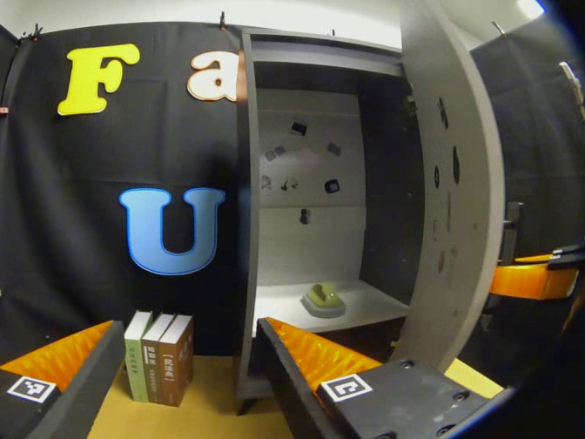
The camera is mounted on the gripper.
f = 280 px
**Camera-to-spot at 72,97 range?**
~23.8 in.

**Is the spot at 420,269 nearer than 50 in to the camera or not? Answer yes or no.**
Yes.

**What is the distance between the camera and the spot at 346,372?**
~4.0 in.

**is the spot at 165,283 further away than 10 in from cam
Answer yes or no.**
Yes.

